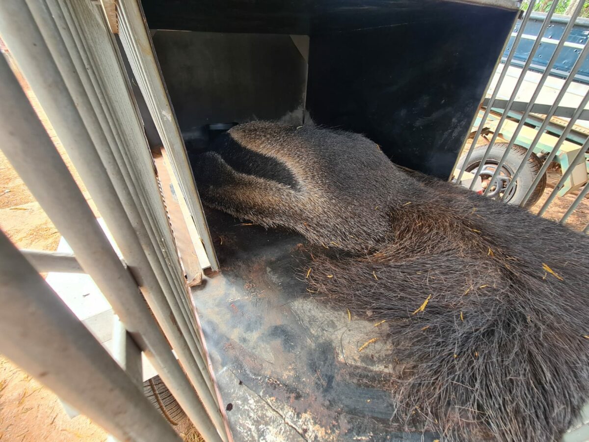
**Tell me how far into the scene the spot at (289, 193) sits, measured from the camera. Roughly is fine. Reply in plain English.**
Judging by eye, the spot at (289, 193) is 1.3 m from the camera.

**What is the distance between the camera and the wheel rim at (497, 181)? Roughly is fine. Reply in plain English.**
The estimated depth of the wheel rim at (497, 181) from the camera is 1.9 m.

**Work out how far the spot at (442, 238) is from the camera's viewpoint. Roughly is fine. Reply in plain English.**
The estimated depth of the spot at (442, 238) from the camera is 1.1 m.

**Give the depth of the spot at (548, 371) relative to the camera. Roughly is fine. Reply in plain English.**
Relative to the camera, the spot at (548, 371) sits at a depth of 0.8 m.

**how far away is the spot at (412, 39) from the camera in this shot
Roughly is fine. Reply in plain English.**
Relative to the camera, the spot at (412, 39) sits at a depth of 1.4 m.

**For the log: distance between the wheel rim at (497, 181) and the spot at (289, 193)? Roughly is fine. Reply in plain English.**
The wheel rim at (497, 181) and the spot at (289, 193) are 1.4 m apart.

